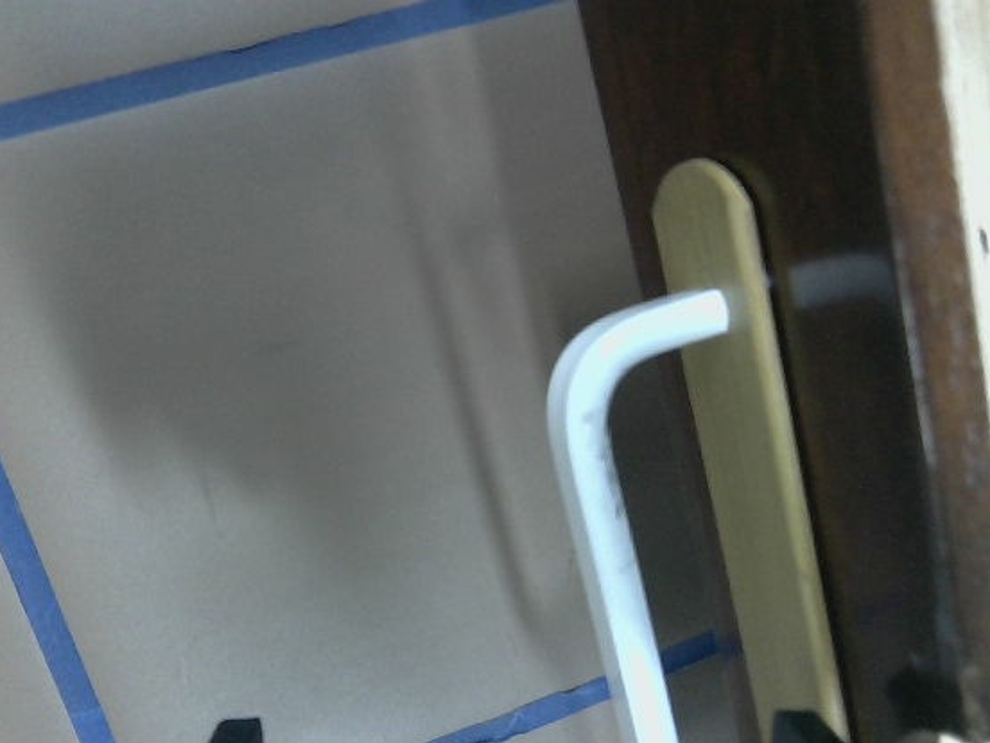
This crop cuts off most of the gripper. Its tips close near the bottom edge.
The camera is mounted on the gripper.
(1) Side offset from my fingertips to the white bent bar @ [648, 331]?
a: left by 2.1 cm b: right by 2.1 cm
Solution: b
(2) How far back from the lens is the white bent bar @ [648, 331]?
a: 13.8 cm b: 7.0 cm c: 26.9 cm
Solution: a
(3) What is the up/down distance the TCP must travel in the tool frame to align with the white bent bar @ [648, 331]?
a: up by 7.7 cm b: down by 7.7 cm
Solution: a
